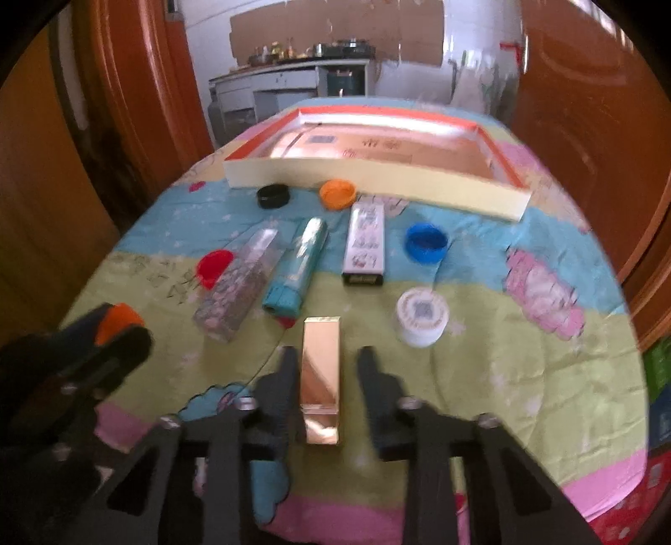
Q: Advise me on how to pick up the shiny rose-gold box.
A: Grip its long sides gently to avoid denting it.
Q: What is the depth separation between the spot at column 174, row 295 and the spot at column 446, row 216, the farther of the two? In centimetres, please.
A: 3.1cm.
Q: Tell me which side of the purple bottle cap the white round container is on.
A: There is no purple bottle cap in view; the cap near the white round container is blue.
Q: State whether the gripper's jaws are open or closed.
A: The gripper's jaws are open.
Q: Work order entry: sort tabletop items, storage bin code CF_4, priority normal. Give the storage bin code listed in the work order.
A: CF_4
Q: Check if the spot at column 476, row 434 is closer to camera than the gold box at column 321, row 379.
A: Yes.
